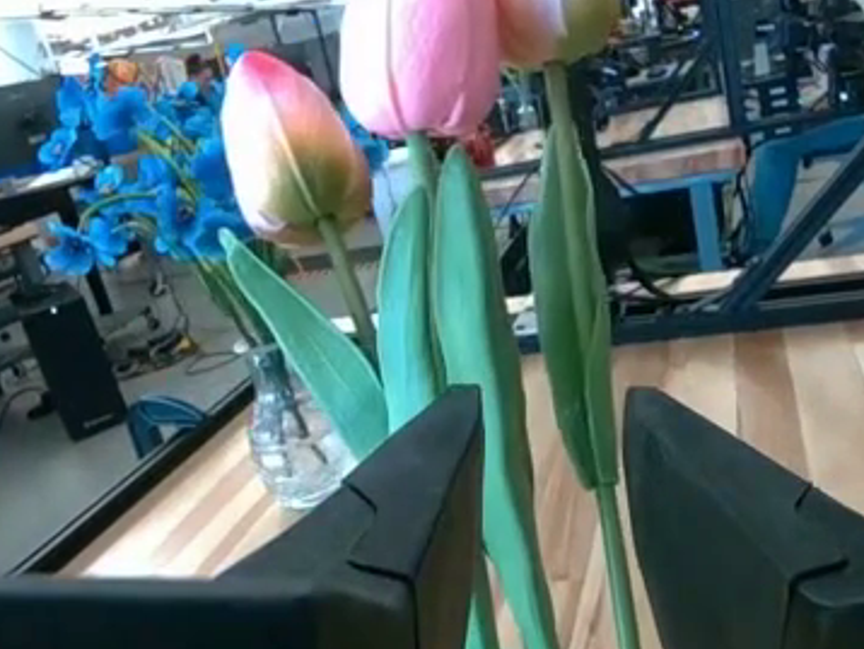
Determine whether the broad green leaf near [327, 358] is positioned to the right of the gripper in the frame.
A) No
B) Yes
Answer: A)
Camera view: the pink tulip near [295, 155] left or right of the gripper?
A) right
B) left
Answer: B)
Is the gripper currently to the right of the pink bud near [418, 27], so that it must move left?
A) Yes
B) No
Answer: A)
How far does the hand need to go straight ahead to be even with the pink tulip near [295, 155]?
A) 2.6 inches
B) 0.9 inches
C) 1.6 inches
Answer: A)
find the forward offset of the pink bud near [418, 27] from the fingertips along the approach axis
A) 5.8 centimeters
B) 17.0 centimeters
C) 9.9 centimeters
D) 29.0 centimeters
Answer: A)
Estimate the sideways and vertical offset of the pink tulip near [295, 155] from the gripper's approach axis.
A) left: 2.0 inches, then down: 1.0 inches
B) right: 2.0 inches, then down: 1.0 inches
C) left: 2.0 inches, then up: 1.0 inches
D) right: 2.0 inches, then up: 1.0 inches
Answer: C)
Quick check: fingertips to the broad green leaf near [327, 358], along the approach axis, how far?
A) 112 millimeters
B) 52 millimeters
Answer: B)
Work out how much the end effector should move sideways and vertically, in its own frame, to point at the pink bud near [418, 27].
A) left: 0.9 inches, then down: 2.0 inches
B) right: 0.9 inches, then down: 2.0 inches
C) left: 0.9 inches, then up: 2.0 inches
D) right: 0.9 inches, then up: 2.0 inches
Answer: C)
